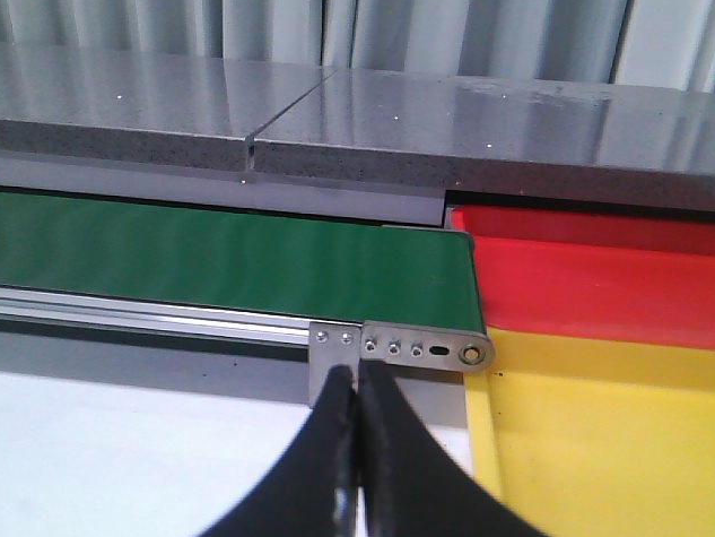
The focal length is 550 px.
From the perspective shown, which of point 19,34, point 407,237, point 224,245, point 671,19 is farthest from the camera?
point 19,34

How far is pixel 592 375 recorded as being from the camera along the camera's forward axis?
409 mm

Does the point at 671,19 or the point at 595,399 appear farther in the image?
the point at 671,19

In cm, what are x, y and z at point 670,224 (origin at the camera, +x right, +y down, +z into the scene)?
(33.2, -4.7, 59.7)

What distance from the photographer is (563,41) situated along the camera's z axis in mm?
1138

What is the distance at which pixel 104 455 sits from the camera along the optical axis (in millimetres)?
334

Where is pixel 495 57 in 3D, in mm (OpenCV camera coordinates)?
(296, -454, 1196)

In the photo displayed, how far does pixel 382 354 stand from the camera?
1.133 feet

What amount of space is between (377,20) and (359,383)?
46.11 inches

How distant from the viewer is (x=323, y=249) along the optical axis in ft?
1.42

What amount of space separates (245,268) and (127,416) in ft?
0.40

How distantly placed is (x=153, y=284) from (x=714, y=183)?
1.766 feet

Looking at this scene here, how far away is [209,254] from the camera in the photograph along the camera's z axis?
414 mm

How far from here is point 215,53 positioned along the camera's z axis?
1.22 meters

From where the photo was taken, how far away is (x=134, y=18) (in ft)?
3.98

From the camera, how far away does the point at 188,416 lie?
14.34 inches

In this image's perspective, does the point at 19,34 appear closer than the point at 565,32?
No

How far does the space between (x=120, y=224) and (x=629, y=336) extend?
402 millimetres

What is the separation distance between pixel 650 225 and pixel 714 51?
69.0 cm

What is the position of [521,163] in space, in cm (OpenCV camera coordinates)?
(17.1, -11.0, 58.1)

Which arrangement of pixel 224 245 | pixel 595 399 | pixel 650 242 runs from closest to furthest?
pixel 595 399 < pixel 224 245 < pixel 650 242

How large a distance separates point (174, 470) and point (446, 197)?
412 mm

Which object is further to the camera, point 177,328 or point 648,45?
point 648,45
